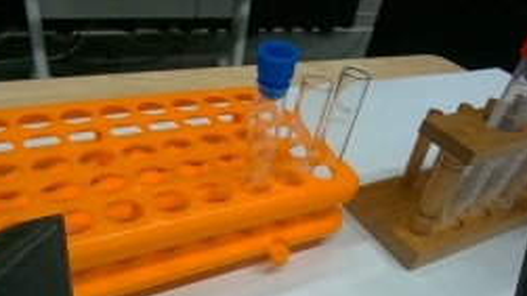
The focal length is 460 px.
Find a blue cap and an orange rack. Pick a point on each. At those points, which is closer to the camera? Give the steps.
Blue cap: pixel (276, 53), depth: about 18.9 cm
Orange rack: pixel (124, 164), depth: about 23.4 cm
Comparison: 18.9 < 23.4
Closer: blue cap
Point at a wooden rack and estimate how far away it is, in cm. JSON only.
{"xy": [395, 206], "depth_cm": 29.9}
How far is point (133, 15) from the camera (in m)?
1.640
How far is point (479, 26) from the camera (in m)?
1.217
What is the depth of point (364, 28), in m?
2.730
